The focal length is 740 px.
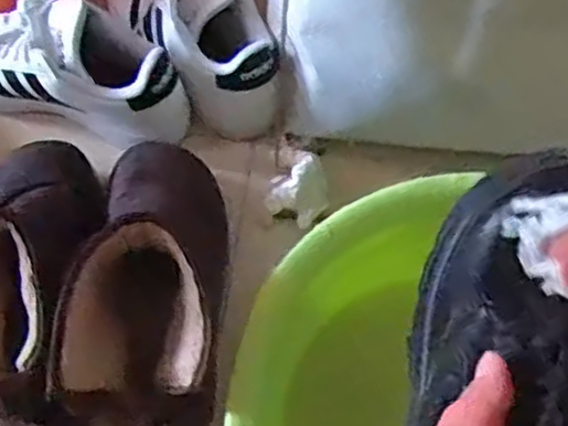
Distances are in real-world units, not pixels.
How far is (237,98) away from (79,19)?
0.16 meters

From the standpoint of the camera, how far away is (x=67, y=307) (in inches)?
18.30

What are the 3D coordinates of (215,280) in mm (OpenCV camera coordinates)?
(-59, 58, 637)

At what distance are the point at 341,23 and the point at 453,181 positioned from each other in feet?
0.49

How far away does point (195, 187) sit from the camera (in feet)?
2.15

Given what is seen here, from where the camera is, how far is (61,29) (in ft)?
2.18

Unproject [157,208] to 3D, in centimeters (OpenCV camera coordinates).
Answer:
(-10.5, -0.4, 61.0)

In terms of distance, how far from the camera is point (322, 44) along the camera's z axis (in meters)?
0.62

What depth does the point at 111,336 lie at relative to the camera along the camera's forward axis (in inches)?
18.98

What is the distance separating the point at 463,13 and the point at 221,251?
0.928 feet

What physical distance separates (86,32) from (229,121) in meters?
0.16

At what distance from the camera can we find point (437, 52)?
0.55 metres

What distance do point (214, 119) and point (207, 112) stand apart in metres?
0.01

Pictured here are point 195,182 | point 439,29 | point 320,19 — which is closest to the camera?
point 439,29

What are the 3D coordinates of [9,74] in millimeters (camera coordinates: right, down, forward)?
(-259, -131, 683)

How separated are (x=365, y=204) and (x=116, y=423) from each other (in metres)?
0.26

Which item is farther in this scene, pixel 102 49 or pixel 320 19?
pixel 102 49

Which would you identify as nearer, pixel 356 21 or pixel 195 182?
pixel 356 21

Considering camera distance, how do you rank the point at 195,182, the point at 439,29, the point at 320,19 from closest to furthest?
the point at 439,29 → the point at 320,19 → the point at 195,182

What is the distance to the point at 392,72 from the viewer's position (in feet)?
1.92

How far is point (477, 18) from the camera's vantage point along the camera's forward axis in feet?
1.72

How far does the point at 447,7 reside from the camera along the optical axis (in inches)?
20.23

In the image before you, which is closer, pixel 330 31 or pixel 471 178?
pixel 471 178
